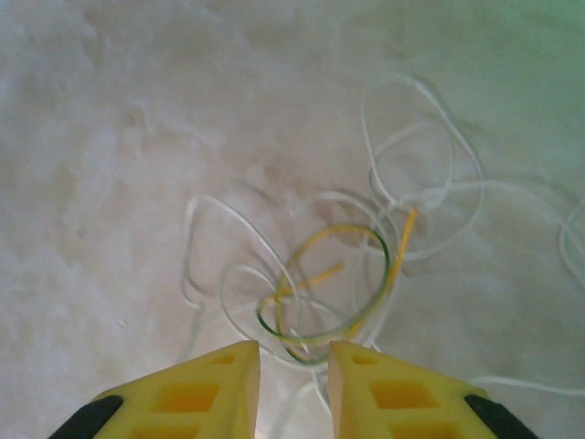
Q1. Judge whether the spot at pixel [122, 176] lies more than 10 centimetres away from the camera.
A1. yes

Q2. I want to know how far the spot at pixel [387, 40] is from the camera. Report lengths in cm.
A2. I'd estimate 16.1 centimetres.

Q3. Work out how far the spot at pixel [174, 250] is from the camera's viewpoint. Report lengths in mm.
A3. Roughly 172 millimetres from the viewpoint.

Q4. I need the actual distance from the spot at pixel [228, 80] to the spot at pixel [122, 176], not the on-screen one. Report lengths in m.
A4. My estimate is 0.076 metres.

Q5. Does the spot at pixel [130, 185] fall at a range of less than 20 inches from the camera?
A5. yes

